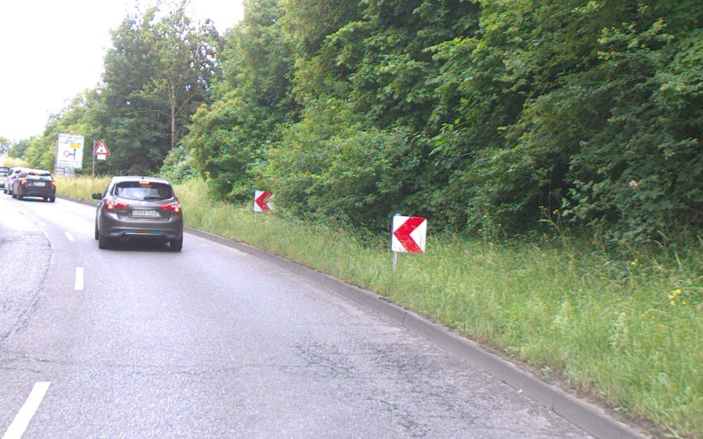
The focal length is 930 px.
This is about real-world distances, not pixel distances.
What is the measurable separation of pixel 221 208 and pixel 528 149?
18288 mm

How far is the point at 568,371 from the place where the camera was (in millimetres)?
7058

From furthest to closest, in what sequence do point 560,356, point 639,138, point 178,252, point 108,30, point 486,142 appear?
point 108,30 > point 178,252 > point 486,142 > point 639,138 > point 560,356

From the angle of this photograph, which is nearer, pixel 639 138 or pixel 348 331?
pixel 348 331

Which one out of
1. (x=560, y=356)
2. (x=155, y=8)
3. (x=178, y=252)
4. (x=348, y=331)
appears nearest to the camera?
(x=560, y=356)

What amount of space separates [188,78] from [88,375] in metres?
63.4

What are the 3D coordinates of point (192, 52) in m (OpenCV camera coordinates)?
(-11.86, -11.88, 68.74)

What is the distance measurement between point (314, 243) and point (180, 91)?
56.0 meters

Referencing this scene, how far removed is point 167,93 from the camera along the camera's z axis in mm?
64192

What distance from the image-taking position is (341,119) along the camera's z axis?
1986 centimetres

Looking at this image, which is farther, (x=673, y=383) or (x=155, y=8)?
(x=155, y=8)

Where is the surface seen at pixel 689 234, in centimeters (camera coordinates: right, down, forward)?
(387, 15, 1096)

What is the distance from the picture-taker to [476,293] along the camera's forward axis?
32.5 feet

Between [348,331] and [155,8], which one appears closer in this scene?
[348,331]

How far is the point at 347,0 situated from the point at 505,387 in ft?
61.4

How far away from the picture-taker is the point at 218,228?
2469cm

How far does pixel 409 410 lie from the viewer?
262 inches

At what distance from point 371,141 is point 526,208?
13.5ft

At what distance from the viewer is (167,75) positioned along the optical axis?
65.2m

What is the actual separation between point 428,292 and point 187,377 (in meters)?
4.39

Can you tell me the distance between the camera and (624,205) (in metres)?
11.2

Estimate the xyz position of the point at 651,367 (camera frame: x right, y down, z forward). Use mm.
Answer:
(1928, 904, 6186)

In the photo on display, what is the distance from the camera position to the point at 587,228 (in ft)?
45.5
